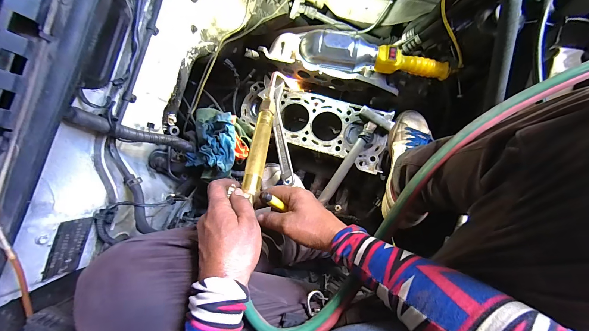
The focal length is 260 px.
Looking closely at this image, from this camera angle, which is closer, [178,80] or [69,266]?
[69,266]

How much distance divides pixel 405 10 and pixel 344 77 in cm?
29.0

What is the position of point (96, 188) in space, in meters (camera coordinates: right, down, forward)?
(-0.338, 0.040, 0.439)

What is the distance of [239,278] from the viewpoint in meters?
0.261

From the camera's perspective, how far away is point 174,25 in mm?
553

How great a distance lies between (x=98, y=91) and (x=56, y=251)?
25.9 centimetres

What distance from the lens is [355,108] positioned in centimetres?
63.5

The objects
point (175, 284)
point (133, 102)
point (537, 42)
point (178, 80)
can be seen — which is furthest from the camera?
point (178, 80)

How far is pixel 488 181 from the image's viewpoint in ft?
0.849

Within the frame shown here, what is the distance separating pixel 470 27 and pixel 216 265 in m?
0.628

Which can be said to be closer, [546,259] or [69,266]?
[546,259]

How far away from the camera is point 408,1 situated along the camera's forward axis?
0.641 metres

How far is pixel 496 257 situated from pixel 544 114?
0.129 m

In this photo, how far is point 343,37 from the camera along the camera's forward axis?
0.529 m

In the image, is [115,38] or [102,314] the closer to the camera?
[102,314]

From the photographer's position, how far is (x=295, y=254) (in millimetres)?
509

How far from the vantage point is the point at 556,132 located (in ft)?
0.645

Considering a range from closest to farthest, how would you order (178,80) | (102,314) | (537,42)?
(102,314) → (537,42) → (178,80)

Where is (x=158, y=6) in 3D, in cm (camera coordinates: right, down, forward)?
(-25.7, -29.9, 48.3)

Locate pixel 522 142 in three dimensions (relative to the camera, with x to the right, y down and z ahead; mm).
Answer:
(193, -19, 218)

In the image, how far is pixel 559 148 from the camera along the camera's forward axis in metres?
0.191

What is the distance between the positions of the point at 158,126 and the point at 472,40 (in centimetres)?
69.7

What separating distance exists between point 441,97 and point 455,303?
0.553 metres
